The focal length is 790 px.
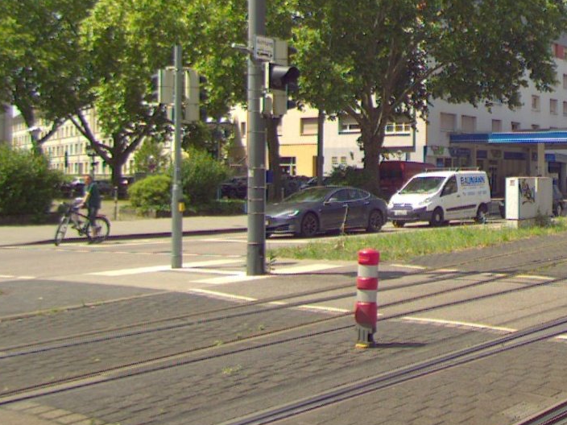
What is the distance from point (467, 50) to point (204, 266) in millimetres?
28522

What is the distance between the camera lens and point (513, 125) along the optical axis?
59.2 metres

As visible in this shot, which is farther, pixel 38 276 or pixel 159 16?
pixel 159 16

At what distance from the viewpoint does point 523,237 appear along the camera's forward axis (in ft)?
53.3

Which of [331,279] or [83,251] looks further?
[83,251]

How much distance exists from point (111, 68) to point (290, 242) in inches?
1446

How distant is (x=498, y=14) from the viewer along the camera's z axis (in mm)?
39138

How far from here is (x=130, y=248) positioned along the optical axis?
1639 centimetres

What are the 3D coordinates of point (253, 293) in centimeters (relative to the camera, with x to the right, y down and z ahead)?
(-31, 92, 990)

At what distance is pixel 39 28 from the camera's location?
5931cm

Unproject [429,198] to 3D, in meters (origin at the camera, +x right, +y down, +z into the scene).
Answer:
(4.96, -0.44, 26.81)

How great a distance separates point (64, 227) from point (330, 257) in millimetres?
11499

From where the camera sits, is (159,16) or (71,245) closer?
(71,245)

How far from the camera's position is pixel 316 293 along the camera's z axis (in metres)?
9.80

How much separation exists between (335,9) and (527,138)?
40.4 meters

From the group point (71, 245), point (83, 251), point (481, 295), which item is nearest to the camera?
point (481, 295)

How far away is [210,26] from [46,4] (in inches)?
1168

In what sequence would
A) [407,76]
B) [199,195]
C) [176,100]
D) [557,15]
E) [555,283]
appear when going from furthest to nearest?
[407,76] > [557,15] > [199,195] > [176,100] > [555,283]

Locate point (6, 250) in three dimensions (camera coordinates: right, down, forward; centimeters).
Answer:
(-504, 66, 1675)

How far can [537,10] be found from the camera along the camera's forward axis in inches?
1634

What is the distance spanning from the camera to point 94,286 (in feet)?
34.0

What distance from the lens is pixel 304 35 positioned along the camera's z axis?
33739 millimetres

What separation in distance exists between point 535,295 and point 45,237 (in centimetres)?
1413
